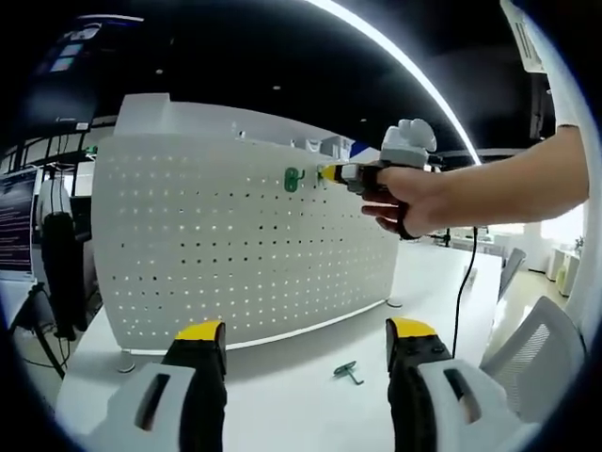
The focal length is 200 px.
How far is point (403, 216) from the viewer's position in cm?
24.2

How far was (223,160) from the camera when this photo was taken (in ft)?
0.905

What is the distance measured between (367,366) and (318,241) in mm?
261

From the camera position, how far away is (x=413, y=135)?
210 millimetres

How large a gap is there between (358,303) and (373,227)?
204 mm

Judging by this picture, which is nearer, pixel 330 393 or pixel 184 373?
pixel 184 373

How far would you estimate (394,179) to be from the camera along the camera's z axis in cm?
21.9

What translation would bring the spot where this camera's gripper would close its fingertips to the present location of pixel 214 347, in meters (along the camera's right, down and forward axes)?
(-0.040, 0.006, -0.048)

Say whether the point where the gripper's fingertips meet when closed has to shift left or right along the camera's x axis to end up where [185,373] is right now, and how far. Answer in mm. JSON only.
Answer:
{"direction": "left", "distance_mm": 40}

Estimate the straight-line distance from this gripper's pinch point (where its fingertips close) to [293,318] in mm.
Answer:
289

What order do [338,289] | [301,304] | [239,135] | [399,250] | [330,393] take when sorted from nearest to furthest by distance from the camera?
1. [330,393]
2. [301,304]
3. [338,289]
4. [399,250]
5. [239,135]

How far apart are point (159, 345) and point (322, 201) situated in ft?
1.362

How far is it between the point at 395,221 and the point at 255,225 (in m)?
0.228

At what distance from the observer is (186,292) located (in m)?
0.267

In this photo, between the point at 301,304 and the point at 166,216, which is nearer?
the point at 166,216

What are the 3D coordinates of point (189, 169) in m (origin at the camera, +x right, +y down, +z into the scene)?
(-0.169, -0.088, 0.250)

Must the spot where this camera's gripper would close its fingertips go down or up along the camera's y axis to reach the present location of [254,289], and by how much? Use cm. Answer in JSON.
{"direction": "down", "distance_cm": 5.4}

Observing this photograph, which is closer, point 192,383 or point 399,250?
point 192,383

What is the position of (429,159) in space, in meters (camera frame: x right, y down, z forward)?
(0.179, -0.100, 0.230)

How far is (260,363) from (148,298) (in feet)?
0.716

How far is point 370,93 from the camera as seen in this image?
2.274 meters

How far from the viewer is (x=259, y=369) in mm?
268

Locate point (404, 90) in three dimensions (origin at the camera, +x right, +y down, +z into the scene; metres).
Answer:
(1.466, -2.010, 2.081)

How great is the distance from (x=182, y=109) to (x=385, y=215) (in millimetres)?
2999

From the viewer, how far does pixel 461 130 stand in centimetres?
222.5

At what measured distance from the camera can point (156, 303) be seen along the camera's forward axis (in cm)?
23.8

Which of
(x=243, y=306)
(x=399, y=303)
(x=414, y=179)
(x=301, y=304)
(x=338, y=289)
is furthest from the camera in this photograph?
(x=399, y=303)
